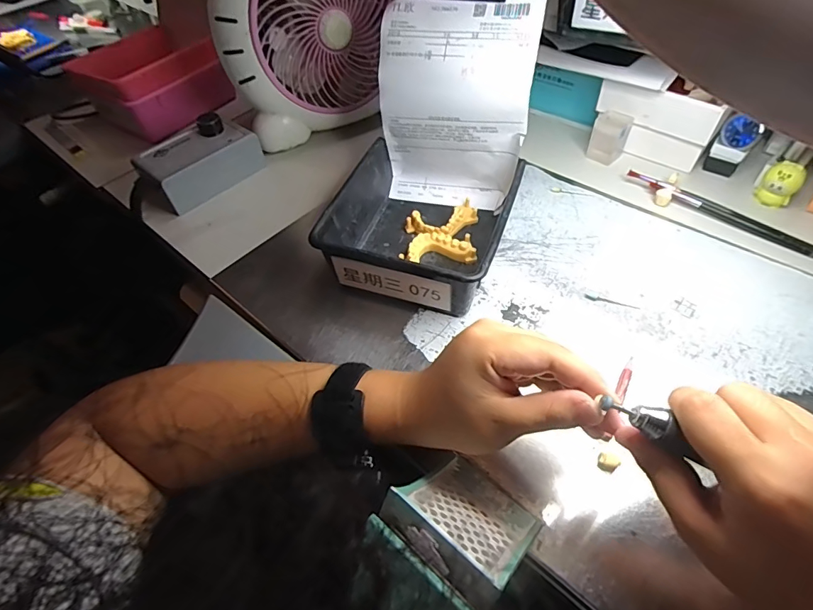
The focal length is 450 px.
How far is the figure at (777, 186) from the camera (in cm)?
46.7
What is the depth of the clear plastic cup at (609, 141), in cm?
54.7
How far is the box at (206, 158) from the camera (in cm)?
55.9
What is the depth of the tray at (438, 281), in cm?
44.8
